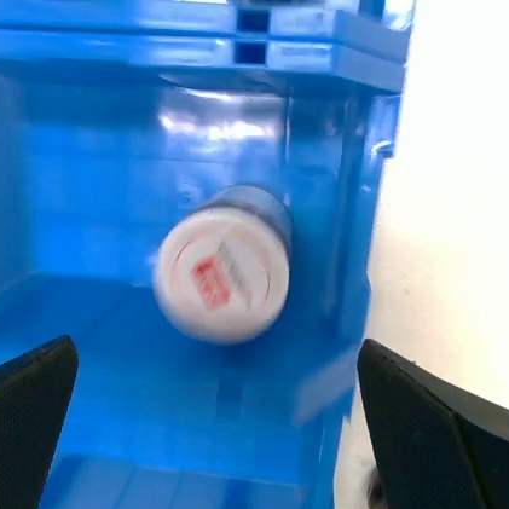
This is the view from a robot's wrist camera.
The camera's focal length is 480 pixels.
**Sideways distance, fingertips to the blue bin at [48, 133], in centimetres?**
Left by 11 centimetres.

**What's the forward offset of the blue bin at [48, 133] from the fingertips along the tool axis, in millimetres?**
188 millimetres.

